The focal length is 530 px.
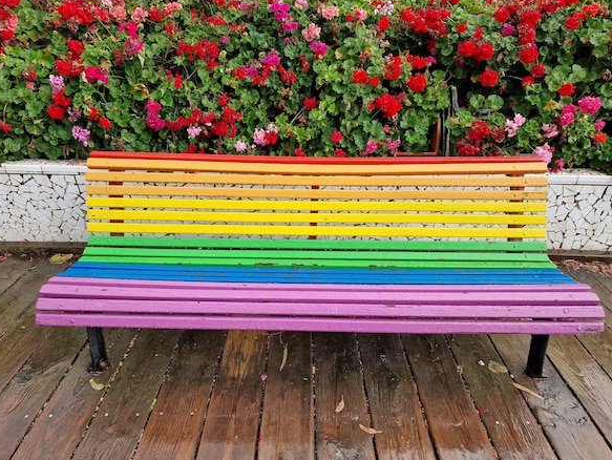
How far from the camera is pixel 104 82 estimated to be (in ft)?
10.5

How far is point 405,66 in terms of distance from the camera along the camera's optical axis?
10.6ft

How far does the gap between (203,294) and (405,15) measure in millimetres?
2233

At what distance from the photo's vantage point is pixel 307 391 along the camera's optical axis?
2188 mm

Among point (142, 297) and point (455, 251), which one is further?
point (455, 251)

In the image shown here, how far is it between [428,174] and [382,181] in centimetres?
26

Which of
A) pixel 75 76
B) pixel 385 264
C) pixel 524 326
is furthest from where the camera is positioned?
pixel 75 76

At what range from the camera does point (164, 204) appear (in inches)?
97.4

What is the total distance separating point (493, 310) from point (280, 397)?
0.91 meters

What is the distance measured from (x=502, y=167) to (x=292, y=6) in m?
1.71

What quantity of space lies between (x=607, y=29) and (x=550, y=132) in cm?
67

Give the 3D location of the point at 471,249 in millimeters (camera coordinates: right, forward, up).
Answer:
(775, 2464, -91)

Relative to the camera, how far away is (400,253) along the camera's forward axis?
2.45m

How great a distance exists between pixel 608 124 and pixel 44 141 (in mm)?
3671

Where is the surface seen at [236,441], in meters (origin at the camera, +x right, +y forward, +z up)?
(-0.25, 1.92, -0.78)

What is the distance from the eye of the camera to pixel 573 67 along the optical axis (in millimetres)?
3238

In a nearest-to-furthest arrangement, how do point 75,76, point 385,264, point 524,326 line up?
point 524,326 → point 385,264 → point 75,76

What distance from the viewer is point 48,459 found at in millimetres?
1829

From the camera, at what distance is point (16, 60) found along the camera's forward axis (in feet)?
10.5

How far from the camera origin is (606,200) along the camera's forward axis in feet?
10.6

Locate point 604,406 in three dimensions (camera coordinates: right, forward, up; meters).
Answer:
(1.21, 2.13, -0.72)

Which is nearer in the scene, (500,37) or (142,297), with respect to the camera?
(142,297)

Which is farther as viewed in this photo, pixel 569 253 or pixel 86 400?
pixel 569 253
